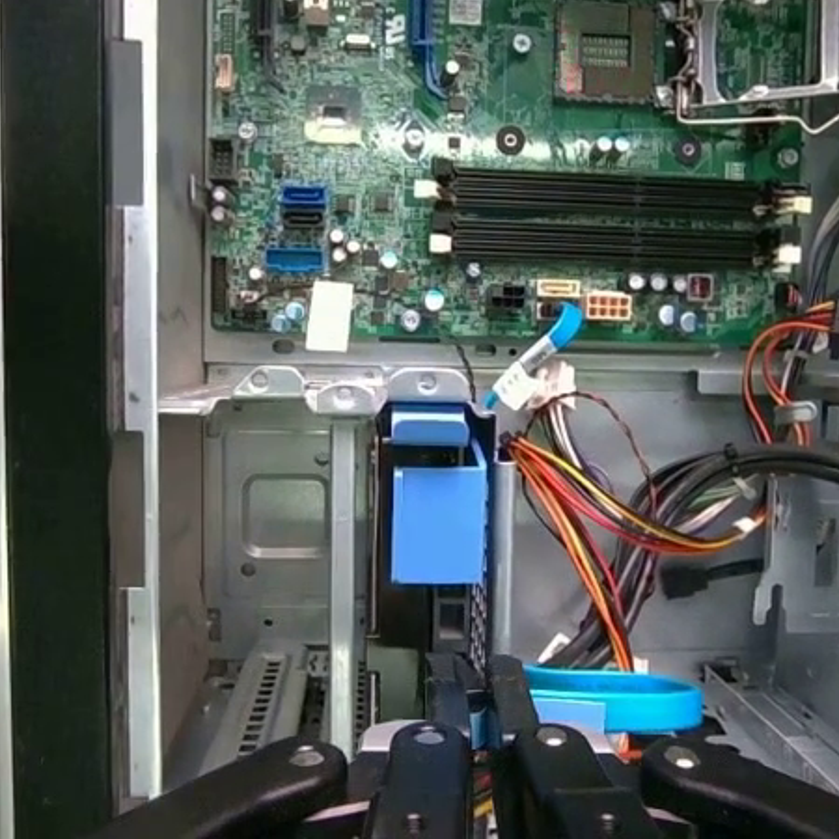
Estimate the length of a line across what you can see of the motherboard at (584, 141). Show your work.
Real span ≈ 24.6 cm
Opposite edges: (209, 134), (800, 146)
Span in pixels = √((800 - 209)² + (146 - 134)²) = 591 px
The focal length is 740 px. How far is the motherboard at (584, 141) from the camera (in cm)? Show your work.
Depth = focal length × real span / span in pixels = 740 × 24.6 / 591 = 30.8 cm
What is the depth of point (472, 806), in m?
0.092
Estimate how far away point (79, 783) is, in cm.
14.6
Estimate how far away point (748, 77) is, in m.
0.309
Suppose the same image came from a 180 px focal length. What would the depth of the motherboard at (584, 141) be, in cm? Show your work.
Depth = focal length × real span / span in pixels = 180 × 24.6 / 591 = 7.5 cm
